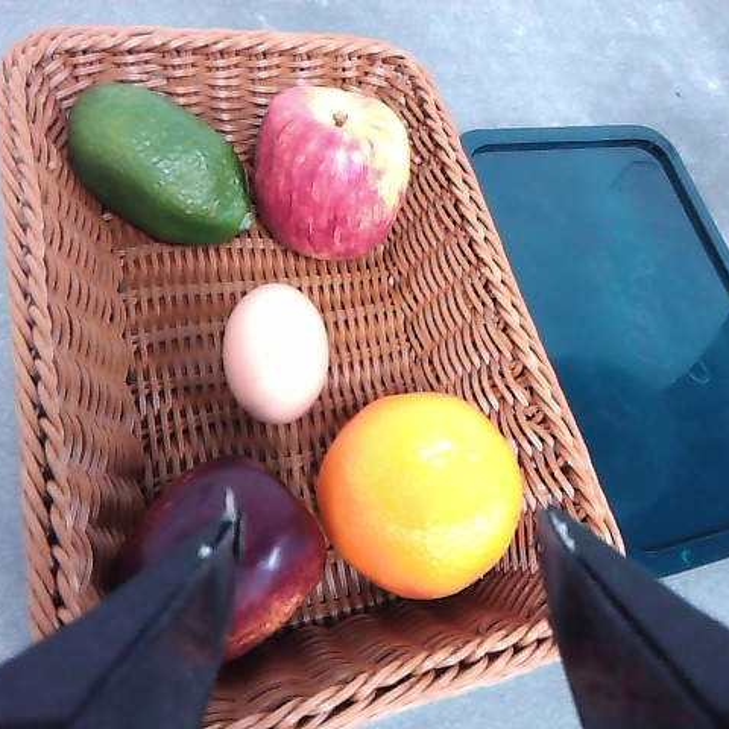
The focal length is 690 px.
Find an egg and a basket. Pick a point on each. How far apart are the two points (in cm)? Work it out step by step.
Egg: pixel (275, 351), depth ~ 27.1 cm
Basket: pixel (75, 365), depth ~ 25.1 cm
Gap in the image plane ~ 6.9 cm
Depth gap = 27.1 - 25.1 = 2.0 cm
Total distance = sqrt(gap in the image plane**2 + depth gap**2) = sqrt(6.9**2 + 2.0**2) = 7.2 cm
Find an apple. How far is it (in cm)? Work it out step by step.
Pixel: (330, 172)
Edge pixels: (318, 259), (342, 90)
Apparent size = sqrt((342 - 318)**2 + (259 - 90)**2) = 171 px
Real size ~ 7.5 cm
Distance = focal length * real size / apparent size = 690 * 7.5 / 171 = 30.3 cm
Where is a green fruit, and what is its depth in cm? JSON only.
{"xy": [160, 163], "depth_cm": 28.6}
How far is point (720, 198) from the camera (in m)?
0.468
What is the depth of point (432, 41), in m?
0.466
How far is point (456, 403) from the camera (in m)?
0.264
